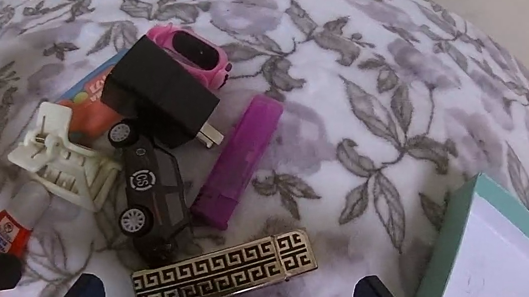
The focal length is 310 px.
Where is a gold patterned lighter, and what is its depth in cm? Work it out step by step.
Position in the image: (269, 260)
Edges: (218, 250), (230, 295)
Size in pixels = √((230 - 218)² + (295 - 250)²) = 47 px
True size ≈ 1.9 cm
Depth = focal length · true size / size in pixels = 310 · 1.9 / 47 = 12.5 cm
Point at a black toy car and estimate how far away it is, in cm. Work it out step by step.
Position in the image: (155, 214)
Edges: (126, 196), (182, 184)
Size in pixels = √((182 - 126)² + (196 - 184)²) = 57 px
True size ≈ 2.4 cm
Depth = focal length · true size / size in pixels = 310 · 2.4 / 57 = 13.1 cm
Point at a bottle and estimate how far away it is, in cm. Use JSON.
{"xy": [7, 233], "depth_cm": 13.3}
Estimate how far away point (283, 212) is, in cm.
15.2
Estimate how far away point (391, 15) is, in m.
0.227
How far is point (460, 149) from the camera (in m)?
0.166
